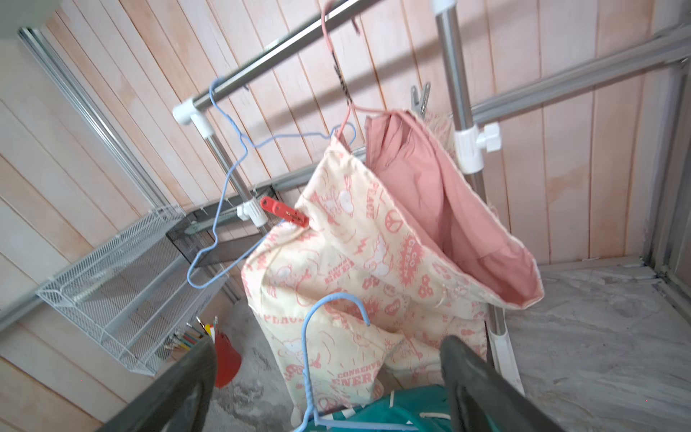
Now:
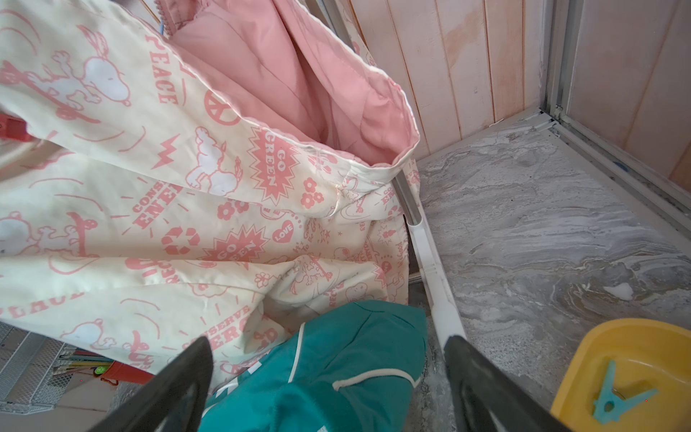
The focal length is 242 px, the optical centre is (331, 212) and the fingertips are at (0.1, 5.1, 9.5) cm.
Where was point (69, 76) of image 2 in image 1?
[332, 198]
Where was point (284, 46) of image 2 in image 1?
[438, 192]
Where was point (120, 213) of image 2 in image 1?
[322, 273]
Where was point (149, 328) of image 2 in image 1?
[326, 354]
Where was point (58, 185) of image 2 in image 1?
[309, 253]
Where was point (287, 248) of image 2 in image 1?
[390, 320]
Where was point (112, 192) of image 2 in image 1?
[326, 261]
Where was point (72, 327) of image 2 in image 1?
[293, 338]
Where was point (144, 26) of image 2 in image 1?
[373, 177]
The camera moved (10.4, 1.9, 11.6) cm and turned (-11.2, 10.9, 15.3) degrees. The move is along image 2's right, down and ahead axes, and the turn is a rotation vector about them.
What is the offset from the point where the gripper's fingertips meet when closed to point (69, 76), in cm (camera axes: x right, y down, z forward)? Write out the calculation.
Same point in image 1: (332, 198)
Lens distortion: small
Corrected for the turn = (332, 198) rotated by (11.2, -10.9, -15.3) degrees = (275, 156)
Parallax in x = 275 - 69 = 206 px
Pixels from centre = 275 - 331 = -56 px
Depth = (focal length * move right - pixels from centre * move ahead) / parallax = (242 * 10.4 - (-56) * 11.6) / 206 = (2516.8 - (-649.6)) / 206 = 3166.4 / 206 = 15.4 cm
Right of the camera ≈ -16.7 cm
Down from the camera ≈ -8.2 cm
From the fingertips = (right, down, depth) - fingertips = (-16.7, -8.2, 15.4) - (0.1, 5.1, 9.5) = (-16.8, -13.3, 5.9) cm
Between the fingers? no
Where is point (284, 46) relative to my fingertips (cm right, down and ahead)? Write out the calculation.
Same point in image 1: (438, 192)
Lens distortion: small
Corrected for the turn = (438, 192) rotated by (11.2, -10.9, -15.3) degrees = (376, 125)
Parallax in x = 376 - 284 = 92 px
Pixels from centre = 376 - 331 = 45 px
Depth = (focal length * move right - pixels from centre * move ahead) / parallax = (242 * 10.4 - 45 * 11.6) / 92 = (2516.8 - 522) / 92 = 1994.8 / 92 = 21.7 cm
Right of the camera ≈ -4.2 cm
Down from the camera ≈ -14.0 cm
From the fingertips = (right, down, depth) - fingertips = (-4.2, -14.0, 21.7) - (0.1, 5.1, 9.5) = (-4.3, -19.1, 12.2) cm
Between the fingers? no
